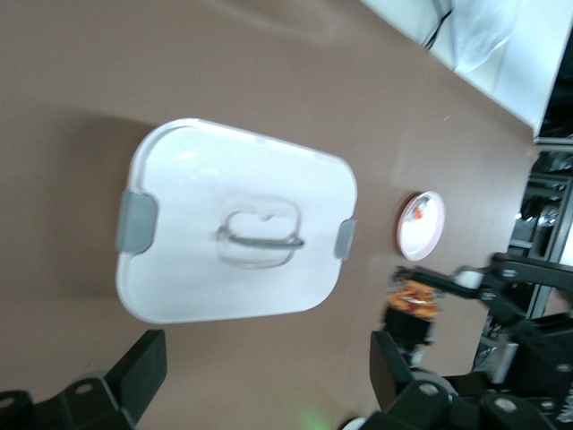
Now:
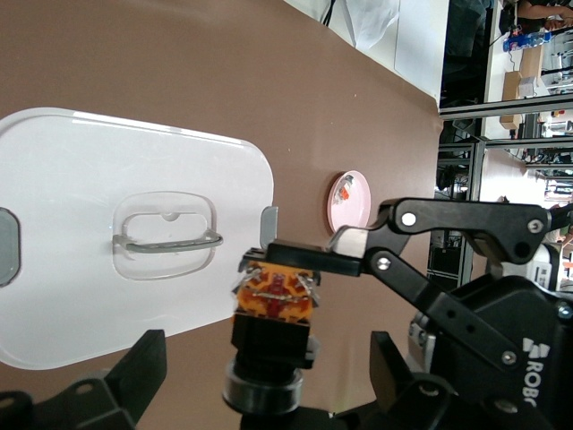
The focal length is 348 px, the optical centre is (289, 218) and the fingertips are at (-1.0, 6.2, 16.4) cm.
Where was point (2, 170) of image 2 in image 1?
[154, 166]
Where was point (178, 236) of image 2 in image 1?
[268, 234]
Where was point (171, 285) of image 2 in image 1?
[254, 275]
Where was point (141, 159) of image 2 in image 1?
[250, 167]
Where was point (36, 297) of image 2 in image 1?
[159, 266]
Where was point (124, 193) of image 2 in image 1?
[233, 193]
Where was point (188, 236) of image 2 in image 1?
[275, 236]
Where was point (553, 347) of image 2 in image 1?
out of view
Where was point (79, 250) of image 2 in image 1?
[193, 234]
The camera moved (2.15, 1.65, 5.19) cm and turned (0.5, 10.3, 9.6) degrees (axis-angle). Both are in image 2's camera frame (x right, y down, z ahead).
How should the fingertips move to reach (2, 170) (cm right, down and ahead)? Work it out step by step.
Same point in image 1: (154, 166)
Lens distortion: small
With the camera's turn undone = (154, 166) rotated by (-0.5, -10.3, -9.6) degrees = (69, 195)
Shift in x = 69 - 2 = 67 px
Pixels from centre = 69 - 289 = -220 px
Depth = (focal length × move right - pixels from centre × move ahead) / shift = (348 × 2.15 - (-220) × 5.19) / 67 = (748.2 - (-1141.8)) / 67 = 1890 / 67 = 28.2 cm
Right of the camera ≈ -23.5 cm
Down from the camera ≈ -3.9 cm
Offset = (right, down, depth) - fingertips = (-23.5, -3.9, 28.2) - (-1.0, 6.2, 16.4) = (-22.5, -10.1, 11.8) cm
Between the fingers? no
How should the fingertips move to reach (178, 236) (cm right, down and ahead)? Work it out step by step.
Same point in image 1: (268, 234)
Lens distortion: small
With the camera's turn undone = (268, 234) rotated by (-0.5, -10.3, -9.6) degrees = (207, 246)
Shift in x = 207 - 178 = 29 px
Pixels from centre = 207 - 289 = -82 px
Depth = (focal length × move right - pixels from centre × move ahead) / shift = (348 × 2.15 - (-82) × 5.19) / 29 = (748.2 - (-425.58)) / 29 = 1173.78 / 29 = 40.5 cm
Right of the camera = (x - centre x) × depth / focal length = (178 - 289) × 40.5 / 348 = -12.9 cm
Down from the camera = (y - centre y) × depth / focal length = (236 - 218) × 40.5 / 348 = 2.1 cm
Offset = (right, down, depth) - fingertips = (-12.9, 2.1, 40.5) - (-1.0, 6.2, 16.4) = (-11.9, -4.1, 24.1) cm
Between the fingers? no
